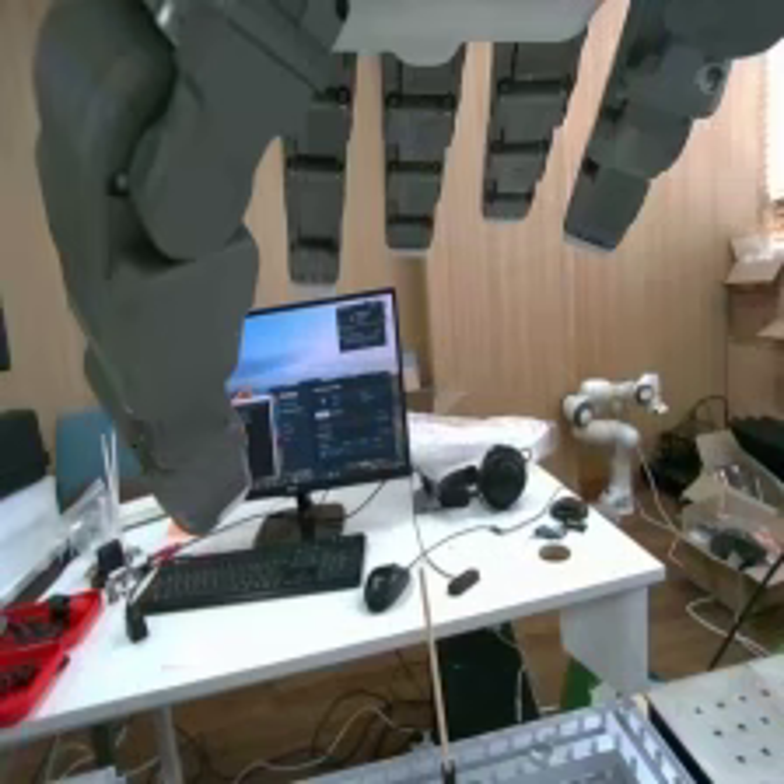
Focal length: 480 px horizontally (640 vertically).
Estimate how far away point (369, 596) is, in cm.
81.1
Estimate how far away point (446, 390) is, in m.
2.630
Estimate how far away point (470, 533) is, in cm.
99.7
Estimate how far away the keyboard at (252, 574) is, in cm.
93.6
